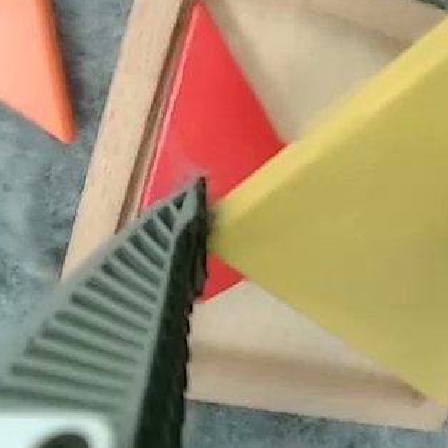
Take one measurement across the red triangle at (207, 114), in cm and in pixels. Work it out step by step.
Real size ≈ 2.7 cm
Opposite edges: (165, 103), (274, 131)
Size in pixels = √((274 - 165)² + (131 - 103)²) = 113 px
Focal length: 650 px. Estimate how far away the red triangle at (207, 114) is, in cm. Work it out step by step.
Distance = focal length · real size / size in pixels = 650 · 2.7 / 113 = 15.5 cm
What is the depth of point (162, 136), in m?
0.160
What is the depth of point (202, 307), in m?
0.178
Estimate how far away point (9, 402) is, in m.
0.078
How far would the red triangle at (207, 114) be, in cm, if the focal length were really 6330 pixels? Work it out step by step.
Distance = focal length · real size / size in pixels = 6330 · 2.7 / 113 = 151.2 cm
